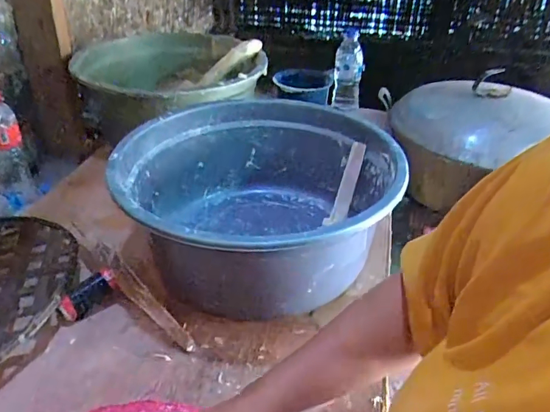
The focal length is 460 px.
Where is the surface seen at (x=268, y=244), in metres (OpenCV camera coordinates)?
(-0.007, 0.043, 0.508)

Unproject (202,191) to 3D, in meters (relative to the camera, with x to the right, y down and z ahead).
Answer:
(-0.134, -0.027, 0.865)

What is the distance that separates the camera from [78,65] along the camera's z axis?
3.669 feet

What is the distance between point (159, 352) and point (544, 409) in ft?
1.553

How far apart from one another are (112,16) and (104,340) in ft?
3.529

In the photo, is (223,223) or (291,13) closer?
(223,223)

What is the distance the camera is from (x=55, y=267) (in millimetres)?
682

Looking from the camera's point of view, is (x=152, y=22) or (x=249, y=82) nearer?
(x=249, y=82)

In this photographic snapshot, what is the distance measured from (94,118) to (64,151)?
0.114 metres

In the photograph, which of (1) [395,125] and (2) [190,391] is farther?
(1) [395,125]

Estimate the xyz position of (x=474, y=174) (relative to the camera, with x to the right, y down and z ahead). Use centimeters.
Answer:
(43.2, -6.8, 97.9)

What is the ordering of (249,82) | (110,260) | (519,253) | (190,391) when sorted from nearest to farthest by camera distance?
1. (519,253)
2. (190,391)
3. (110,260)
4. (249,82)

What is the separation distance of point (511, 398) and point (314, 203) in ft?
2.122

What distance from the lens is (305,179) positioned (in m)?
0.877

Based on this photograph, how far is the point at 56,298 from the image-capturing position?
603 mm

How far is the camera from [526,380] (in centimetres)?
23.9

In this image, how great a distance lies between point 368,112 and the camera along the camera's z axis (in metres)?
1.236

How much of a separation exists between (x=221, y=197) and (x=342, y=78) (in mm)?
452

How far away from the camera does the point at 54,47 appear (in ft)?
3.460

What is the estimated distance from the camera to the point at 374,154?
73.5cm

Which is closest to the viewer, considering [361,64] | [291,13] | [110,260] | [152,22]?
[110,260]

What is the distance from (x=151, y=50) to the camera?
1137 millimetres

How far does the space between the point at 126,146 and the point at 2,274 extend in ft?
0.869
